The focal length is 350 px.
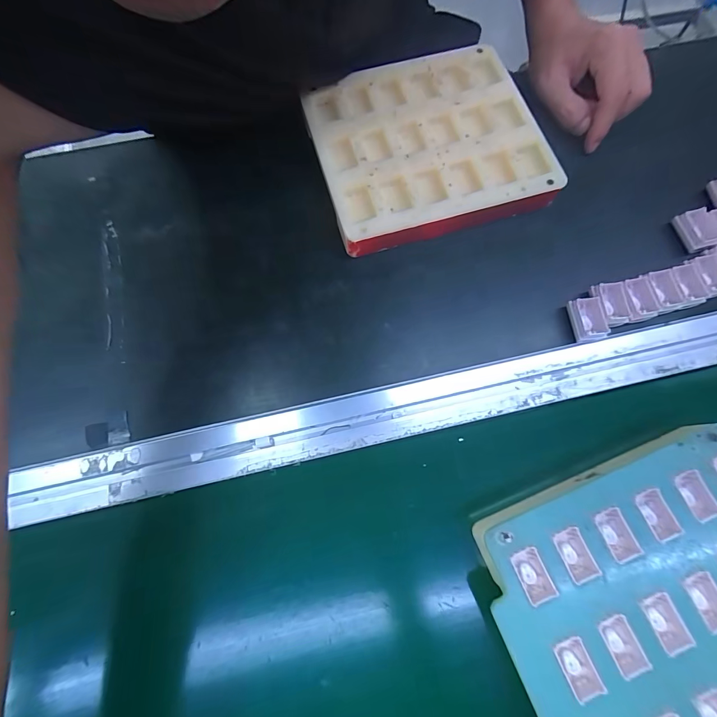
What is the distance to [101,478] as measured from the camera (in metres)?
0.256

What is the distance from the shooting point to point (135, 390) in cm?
27.8

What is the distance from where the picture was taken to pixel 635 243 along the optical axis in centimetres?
33.1

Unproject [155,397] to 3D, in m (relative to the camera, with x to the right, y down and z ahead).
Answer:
(-0.162, 0.031, 0.276)

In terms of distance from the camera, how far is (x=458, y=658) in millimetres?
275

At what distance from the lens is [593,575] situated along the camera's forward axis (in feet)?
0.743

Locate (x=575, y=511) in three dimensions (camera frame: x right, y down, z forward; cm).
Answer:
(14.9, 10.5, 23.7)

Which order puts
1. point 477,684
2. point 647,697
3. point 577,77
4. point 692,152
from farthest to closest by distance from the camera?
point 692,152 → point 577,77 → point 477,684 → point 647,697

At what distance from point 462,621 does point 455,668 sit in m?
0.035

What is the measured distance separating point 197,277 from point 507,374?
273 mm

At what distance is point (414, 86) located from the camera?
1.093 feet

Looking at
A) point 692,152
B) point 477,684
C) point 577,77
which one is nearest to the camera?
point 477,684

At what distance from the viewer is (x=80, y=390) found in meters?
0.270

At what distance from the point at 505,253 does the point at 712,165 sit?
239mm

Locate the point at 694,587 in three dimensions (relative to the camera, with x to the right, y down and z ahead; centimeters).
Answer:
(21.9, 15.0, 22.6)

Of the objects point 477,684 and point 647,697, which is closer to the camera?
point 647,697

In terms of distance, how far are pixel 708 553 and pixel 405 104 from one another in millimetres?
423

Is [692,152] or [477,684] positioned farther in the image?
[692,152]

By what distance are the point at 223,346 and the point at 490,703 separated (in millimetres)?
341

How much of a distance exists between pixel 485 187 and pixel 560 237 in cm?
8.5

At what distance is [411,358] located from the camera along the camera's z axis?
28.1cm

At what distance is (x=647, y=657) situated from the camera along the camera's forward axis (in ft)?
0.704

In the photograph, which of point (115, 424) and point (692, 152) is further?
point (692, 152)
